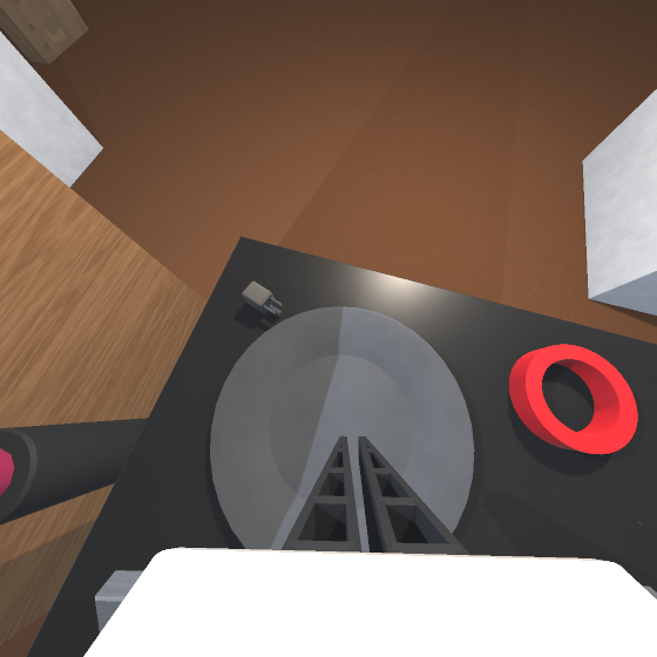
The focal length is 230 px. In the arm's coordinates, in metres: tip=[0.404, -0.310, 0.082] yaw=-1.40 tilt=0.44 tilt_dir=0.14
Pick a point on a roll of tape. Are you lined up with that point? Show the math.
Roll of tape: pixel (603, 390)
Going straight down, the gripper lands at: (341, 425)
Offset right in the image ≈ 0.282 m
Offset up in the image ≈ 0.040 m
Image right, in the arm's axes = (cos(yaw), sin(yaw)) = (cos(-1.40), sin(-1.40)) = (0.170, -0.985)
Image up, in the arm's axes = (-sin(yaw), cos(yaw)) = (0.985, 0.170)
Move = offset right * image right + offset up * image up = 0.282 * (0.170, -0.985) + 0.040 * (0.985, 0.170) = (0.087, -0.271) m
Goal = tip + move = (0.404, -0.310) + (0.087, -0.271) = (0.491, -0.581) m
Distance to move = sqrt(0.087^2 + (-0.271)^2) = 0.285 m
Lined up (within 0.02 m)? 0.285 >= 0.02, so no
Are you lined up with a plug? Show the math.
Plug: pixel (261, 298)
Going straight down, the gripper lands at: (341, 425)
Offset right in the image ≈ -0.095 m
Offset up in the image ≈ 0.138 m
Image right, in the arm's axes = (cos(yaw), sin(yaw)) = (cos(-1.40), sin(-1.40)) = (0.170, -0.985)
Image up, in the arm's axes = (-sin(yaw), cos(yaw)) = (0.985, 0.170)
Move = offset right * image right + offset up * image up = -0.095 * (0.170, -0.985) + 0.138 * (0.985, 0.170) = (0.120, 0.117) m
Goal = tip + move = (0.404, -0.310) + (0.120, 0.117) = (0.524, -0.193) m
Distance to move = sqrt(0.120^2 + 0.117^2) = 0.168 m
Lined up (within 0.02 m)? 0.168 >= 0.02, so no
